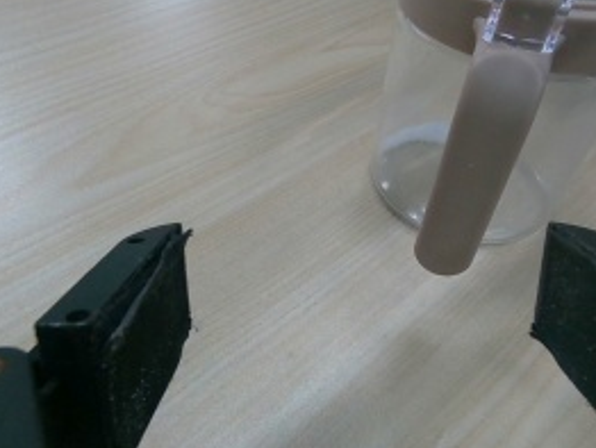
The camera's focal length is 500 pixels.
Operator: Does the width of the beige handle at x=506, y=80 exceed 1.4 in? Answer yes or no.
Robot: No.
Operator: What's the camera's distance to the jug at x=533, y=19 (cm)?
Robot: 11.3 cm.
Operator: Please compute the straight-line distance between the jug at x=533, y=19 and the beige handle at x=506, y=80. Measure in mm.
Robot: 15 mm.
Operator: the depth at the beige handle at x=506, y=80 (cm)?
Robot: 11.4 cm.
